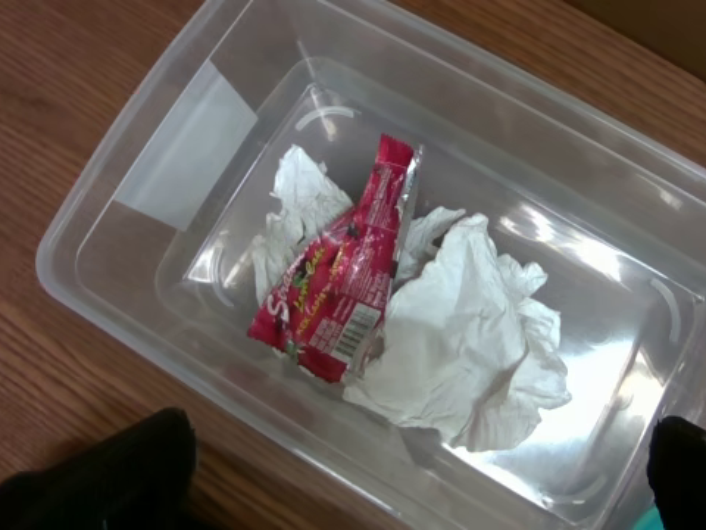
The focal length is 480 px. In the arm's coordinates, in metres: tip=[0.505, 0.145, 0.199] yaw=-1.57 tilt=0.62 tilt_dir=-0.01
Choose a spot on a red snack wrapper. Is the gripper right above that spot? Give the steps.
Red snack wrapper: pixel (319, 318)
Spot straight below the gripper: (417, 379)
Gap right in the picture ≈ -0.054 m
Gap up in the picture ≈ 0.032 m
Picture right, in the arm's axes = (cos(yaw), sin(yaw)) = (cos(-1.57), sin(-1.57)) = (0.001, -1.000)
Picture up, in the arm's axes = (-sin(yaw), cos(yaw)) = (1.000, 0.001)
Move = gap right × picture right + gap up × picture up = -0.054 × (0.001, -1.000) + 0.032 × (1.000, 0.001) = (0.032, 0.054) m
Goal = tip + move = (0.505, 0.145) + (0.032, 0.054) = (0.537, 0.199) m
Length of the move = √(0.032² + 0.054²) = 0.063 m
Lined up (within 0.02 m)? 0.063 ≥ 0.02, so no
